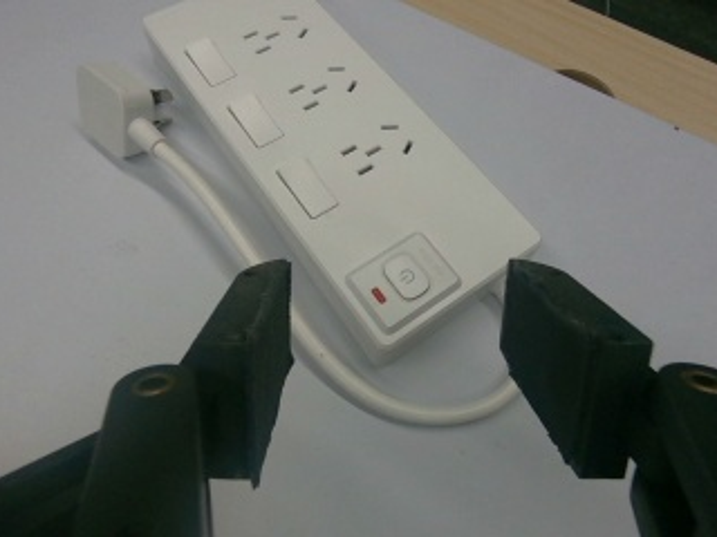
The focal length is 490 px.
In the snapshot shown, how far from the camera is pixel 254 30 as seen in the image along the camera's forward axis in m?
0.247

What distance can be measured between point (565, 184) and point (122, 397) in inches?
9.20

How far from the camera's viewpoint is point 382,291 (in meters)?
0.187

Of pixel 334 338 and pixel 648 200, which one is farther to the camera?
pixel 648 200

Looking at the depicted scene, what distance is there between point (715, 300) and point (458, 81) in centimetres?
16.8

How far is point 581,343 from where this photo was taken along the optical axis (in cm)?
7.3

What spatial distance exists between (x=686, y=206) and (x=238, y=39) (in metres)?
0.240

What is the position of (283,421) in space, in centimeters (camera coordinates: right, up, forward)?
(-2.9, -6.0, 19.1)

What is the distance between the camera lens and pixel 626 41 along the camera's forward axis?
319 millimetres

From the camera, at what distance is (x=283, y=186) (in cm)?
20.8

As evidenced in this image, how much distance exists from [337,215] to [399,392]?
77 millimetres

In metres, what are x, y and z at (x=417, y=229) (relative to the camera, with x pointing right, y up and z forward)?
(0.024, 0.016, 0.201)

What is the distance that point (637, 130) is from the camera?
262 millimetres

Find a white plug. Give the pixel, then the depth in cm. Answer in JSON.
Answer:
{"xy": [119, 106], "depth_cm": 21.3}

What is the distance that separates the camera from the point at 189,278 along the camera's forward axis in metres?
0.214

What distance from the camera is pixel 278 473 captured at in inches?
7.18

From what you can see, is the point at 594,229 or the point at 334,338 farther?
the point at 594,229

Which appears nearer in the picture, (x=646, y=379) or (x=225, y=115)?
(x=646, y=379)
